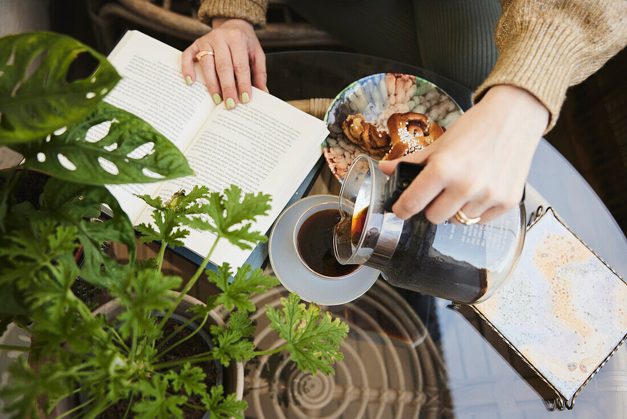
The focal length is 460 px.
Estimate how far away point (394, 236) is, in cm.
43.7
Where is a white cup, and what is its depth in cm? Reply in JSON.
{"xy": [298, 230], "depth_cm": 54.5}
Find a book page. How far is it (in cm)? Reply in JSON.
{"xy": [249, 161], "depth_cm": 56.0}
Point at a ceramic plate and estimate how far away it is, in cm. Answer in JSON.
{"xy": [379, 109], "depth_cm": 63.8}
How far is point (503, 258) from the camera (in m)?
0.453
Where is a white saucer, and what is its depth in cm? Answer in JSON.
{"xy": [301, 273], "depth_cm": 53.5}
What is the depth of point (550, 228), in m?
0.564
